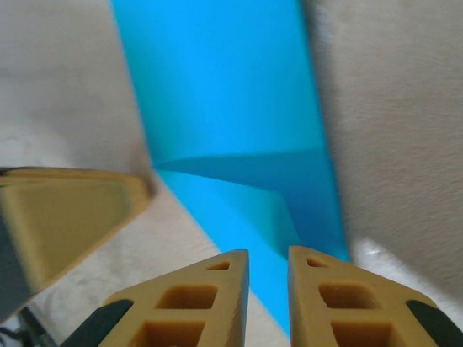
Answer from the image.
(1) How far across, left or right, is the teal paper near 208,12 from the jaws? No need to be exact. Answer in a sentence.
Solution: The lateral offset of the teal paper near 208,12 from the gripper fingertips is 2 centimeters to the left.
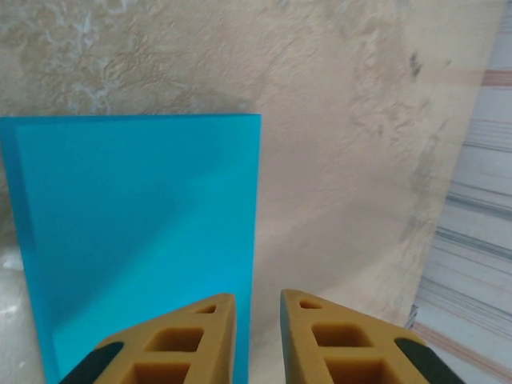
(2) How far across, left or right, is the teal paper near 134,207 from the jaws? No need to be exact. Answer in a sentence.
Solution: The lateral offset of the teal paper near 134,207 from the gripper fingertips is 4 centimeters to the left.
